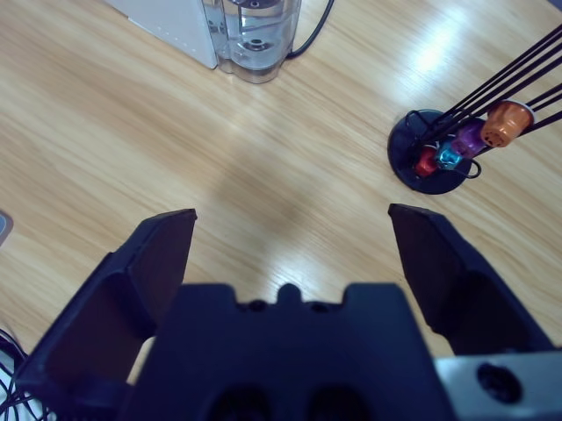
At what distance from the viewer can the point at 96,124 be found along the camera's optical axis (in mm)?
298

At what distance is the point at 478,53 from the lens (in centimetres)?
36.4

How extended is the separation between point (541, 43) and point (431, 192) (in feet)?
0.560

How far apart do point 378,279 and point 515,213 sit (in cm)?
21.4

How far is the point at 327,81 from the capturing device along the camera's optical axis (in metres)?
0.335

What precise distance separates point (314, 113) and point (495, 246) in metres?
0.291

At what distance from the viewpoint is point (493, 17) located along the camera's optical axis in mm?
374

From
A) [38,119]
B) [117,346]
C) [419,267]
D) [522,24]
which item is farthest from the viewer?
[522,24]

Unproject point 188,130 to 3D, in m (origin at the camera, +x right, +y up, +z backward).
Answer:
(-0.118, 0.110, -0.309)

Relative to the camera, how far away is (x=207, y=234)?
0.300 metres

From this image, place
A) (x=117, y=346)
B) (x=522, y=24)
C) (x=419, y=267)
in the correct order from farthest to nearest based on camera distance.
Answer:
(x=522, y=24)
(x=419, y=267)
(x=117, y=346)

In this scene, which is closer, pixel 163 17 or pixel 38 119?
pixel 163 17

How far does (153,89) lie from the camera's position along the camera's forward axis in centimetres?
30.9

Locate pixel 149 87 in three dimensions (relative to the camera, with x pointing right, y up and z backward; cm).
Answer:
(-16.5, 16.2, -30.9)

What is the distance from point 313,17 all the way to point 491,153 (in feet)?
0.982

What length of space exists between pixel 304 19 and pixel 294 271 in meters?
0.326

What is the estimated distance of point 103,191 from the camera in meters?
0.292

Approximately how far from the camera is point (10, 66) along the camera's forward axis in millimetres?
293

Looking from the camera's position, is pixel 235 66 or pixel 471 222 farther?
pixel 471 222

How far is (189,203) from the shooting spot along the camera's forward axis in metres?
0.302

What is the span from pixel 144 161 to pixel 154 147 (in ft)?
0.065

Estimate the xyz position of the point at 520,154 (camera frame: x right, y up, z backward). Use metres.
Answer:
(0.322, 0.095, -0.355)

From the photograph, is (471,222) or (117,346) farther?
(471,222)
